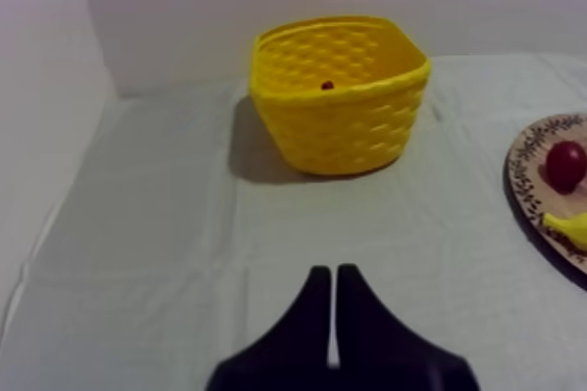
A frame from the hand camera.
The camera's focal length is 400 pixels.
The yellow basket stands one hundred thirteen millimetres high.
